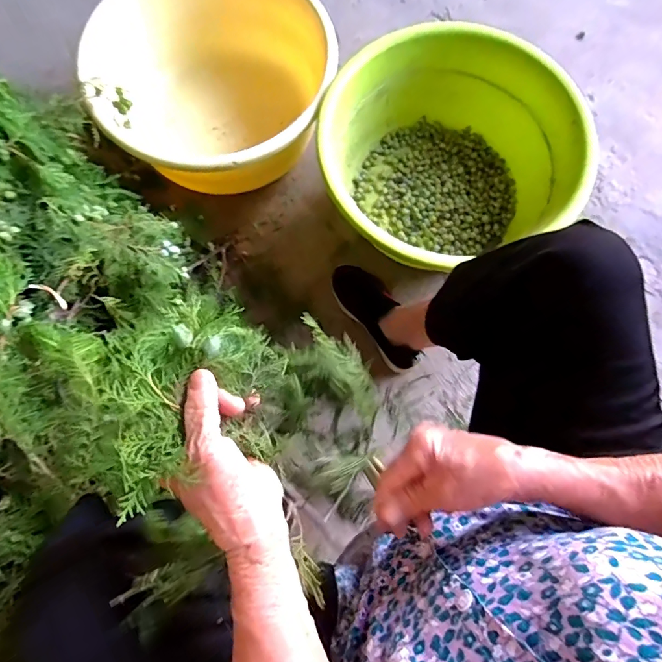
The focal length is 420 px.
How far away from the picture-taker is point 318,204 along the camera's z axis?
33.62 inches

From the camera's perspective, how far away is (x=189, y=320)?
0.723m

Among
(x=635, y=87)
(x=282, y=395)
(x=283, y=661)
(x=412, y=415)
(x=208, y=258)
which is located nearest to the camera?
(x=283, y=661)

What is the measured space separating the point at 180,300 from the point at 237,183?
0.734ft

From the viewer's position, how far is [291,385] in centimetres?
53.4

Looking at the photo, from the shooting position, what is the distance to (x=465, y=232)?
83.3 cm

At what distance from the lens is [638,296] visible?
39.2 centimetres

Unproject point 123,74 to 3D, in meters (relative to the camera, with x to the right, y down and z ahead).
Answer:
(-0.411, -0.508, 0.835)

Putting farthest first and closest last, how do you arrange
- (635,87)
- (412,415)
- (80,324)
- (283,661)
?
(635,87) > (80,324) > (412,415) > (283,661)

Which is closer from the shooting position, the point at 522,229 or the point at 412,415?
the point at 412,415

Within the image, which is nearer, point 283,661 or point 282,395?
point 283,661

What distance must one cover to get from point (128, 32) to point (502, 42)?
68.9cm

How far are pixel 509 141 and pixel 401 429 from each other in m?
0.670

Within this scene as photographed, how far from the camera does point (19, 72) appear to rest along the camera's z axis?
953 millimetres

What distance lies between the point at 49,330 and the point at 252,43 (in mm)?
678

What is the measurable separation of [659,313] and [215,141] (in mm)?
984

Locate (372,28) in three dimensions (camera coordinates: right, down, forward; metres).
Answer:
(0.097, -0.700, 0.974)

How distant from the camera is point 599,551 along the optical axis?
10.04 inches

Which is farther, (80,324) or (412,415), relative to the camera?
(80,324)

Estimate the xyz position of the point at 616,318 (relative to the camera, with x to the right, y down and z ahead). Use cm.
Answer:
(26.1, -1.1, 38.5)

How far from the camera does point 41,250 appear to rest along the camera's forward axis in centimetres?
55.9

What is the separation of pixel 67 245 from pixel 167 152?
44.4cm

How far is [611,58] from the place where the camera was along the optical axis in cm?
92.9
